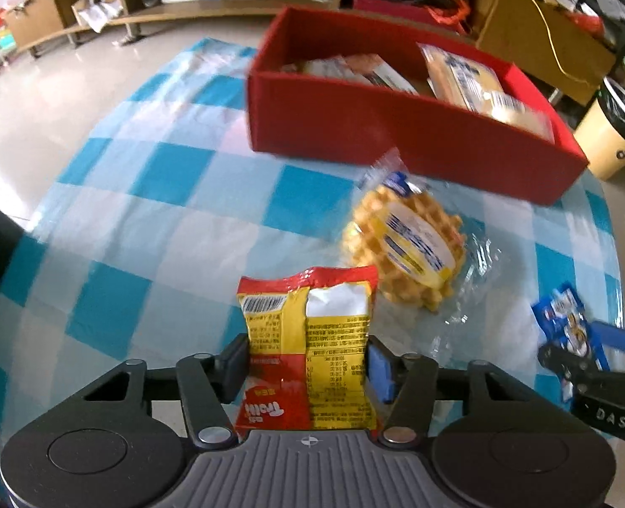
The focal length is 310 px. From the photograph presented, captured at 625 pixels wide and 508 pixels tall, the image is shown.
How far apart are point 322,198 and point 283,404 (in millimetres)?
139

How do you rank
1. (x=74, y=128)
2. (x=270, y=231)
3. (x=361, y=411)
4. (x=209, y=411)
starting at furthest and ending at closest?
(x=74, y=128) → (x=270, y=231) → (x=361, y=411) → (x=209, y=411)

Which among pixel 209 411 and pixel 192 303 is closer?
pixel 209 411

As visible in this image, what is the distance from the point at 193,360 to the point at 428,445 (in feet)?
0.253

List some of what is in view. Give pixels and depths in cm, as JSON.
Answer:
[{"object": "blue packet", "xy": [562, 313], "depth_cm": 17.5}, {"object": "red box", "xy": [394, 125], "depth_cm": 19.3}, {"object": "wrapped waffle", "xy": [406, 246], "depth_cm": 17.3}]

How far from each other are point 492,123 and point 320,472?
0.722ft

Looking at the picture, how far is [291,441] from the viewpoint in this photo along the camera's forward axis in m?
0.056

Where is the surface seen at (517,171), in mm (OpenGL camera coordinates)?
(165, 69, -209)

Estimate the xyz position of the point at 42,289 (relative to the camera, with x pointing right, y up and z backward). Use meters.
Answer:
(-0.202, -0.024, -0.169)

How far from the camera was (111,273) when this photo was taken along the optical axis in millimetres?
180

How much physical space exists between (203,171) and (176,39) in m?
0.918

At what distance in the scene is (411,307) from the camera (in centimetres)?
18.5

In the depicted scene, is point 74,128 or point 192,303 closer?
point 192,303

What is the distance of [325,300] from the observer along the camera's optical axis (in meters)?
0.139

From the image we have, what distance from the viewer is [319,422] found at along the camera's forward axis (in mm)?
121

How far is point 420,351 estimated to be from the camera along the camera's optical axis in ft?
0.577

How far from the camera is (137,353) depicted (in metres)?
0.161

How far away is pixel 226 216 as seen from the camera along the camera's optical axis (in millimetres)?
203
